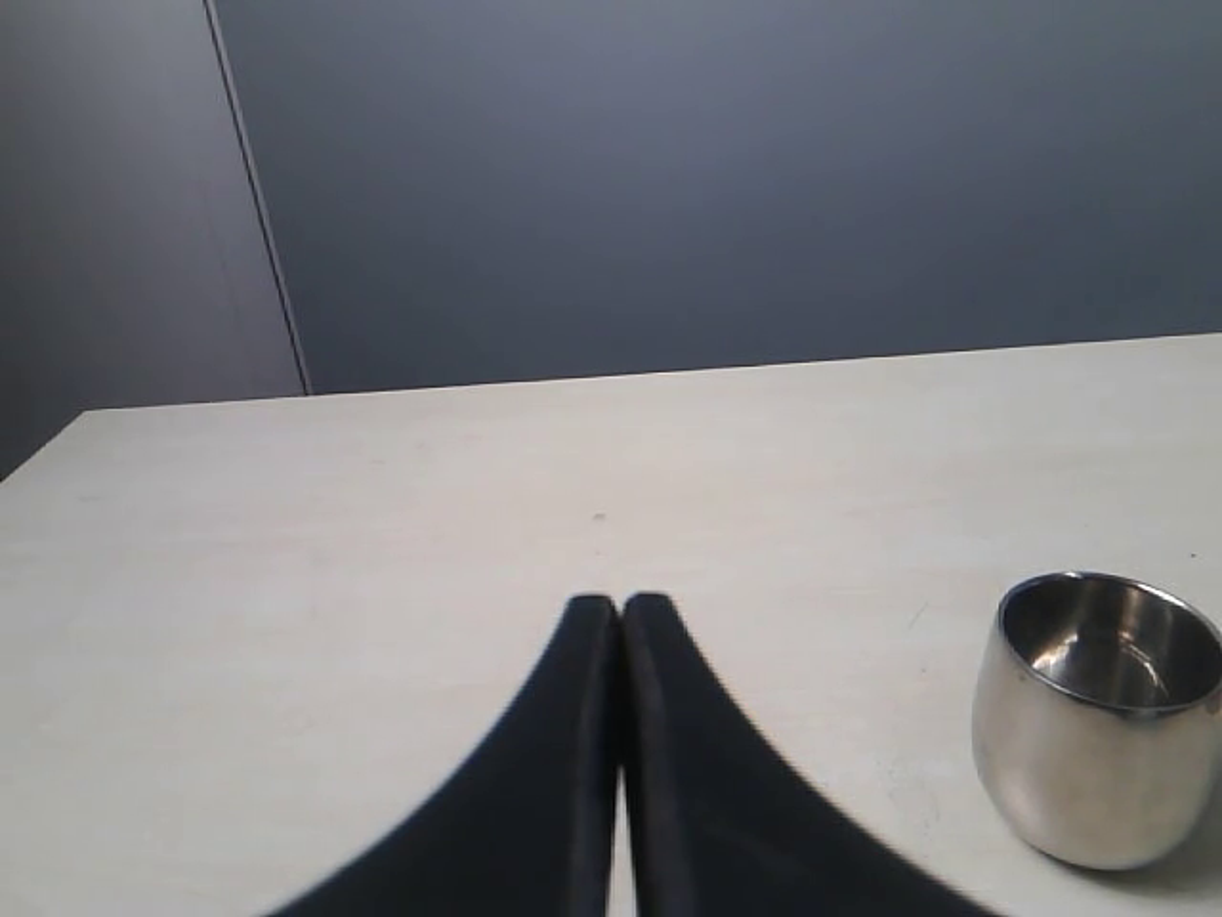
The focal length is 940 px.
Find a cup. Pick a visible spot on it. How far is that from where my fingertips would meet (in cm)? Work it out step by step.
Where the fingertips would meet: at (620, 666), depth ≈ 12.0 cm
Cup: at (1104, 719), depth ≈ 29.9 cm
Forward = object depth - fingertip depth = 29.9 - 12.0 = 17.9 cm
Right of the fingertips ≈ 15.5 cm
Down from the fingertips ≈ 6.4 cm
Straight-line distance = √(forward² + right² + down²) = √(17.9² + 15.5² + 6.4²) = 24.5 cm
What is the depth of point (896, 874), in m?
0.061
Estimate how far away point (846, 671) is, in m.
0.427
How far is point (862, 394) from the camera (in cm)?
68.6
